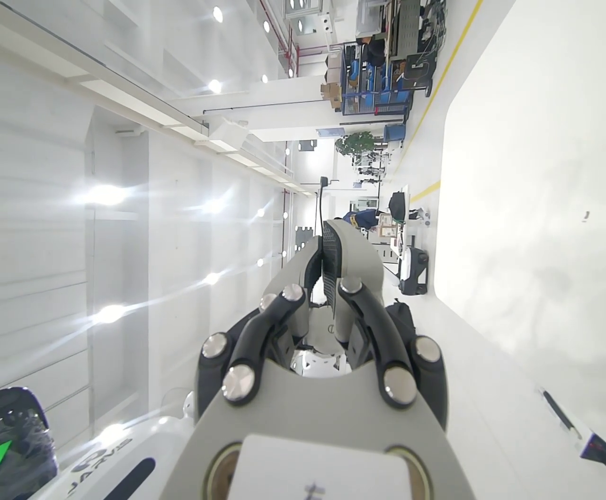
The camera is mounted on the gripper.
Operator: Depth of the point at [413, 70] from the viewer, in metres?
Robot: 3.290 m
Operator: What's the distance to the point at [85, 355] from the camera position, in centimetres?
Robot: 317.4 cm
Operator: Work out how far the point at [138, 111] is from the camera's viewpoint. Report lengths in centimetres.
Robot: 333.5 cm
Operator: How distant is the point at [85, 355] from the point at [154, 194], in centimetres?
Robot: 268.2 cm
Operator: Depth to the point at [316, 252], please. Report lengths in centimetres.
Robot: 13.7 cm
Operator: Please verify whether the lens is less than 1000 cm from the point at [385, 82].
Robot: yes
